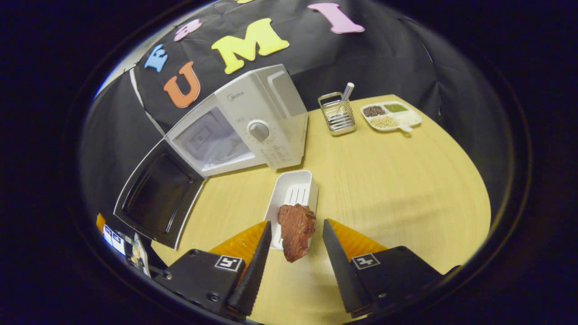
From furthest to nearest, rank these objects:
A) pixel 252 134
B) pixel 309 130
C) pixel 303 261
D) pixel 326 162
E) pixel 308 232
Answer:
pixel 309 130, pixel 326 162, pixel 252 134, pixel 303 261, pixel 308 232

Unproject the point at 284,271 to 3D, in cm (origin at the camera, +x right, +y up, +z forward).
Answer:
(-1.3, -18.4, 16.5)

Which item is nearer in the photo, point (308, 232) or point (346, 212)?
point (308, 232)

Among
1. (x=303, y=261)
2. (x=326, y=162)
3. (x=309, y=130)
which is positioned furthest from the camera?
(x=309, y=130)

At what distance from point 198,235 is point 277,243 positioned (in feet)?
0.829

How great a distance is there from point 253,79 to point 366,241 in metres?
0.276

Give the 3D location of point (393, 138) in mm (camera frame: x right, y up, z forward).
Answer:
(237, 73, 270)

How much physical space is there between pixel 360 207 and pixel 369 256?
0.150m

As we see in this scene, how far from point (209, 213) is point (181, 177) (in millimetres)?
181

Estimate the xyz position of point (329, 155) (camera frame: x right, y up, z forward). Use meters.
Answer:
(0.084, 0.028, 0.320)

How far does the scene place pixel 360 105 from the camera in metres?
0.422

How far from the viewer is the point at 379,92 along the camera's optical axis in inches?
19.06

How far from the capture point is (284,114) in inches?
10.78

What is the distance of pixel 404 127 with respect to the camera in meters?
0.256

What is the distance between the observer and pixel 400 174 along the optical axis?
0.679 feet

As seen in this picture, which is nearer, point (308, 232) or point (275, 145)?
point (308, 232)

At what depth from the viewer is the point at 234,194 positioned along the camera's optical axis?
34.6 cm

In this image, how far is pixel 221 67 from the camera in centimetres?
49.7

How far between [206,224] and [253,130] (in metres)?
0.298

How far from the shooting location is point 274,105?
0.240 metres

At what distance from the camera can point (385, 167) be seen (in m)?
0.233

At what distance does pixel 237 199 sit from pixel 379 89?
0.731 metres

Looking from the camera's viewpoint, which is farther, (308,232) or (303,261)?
(303,261)
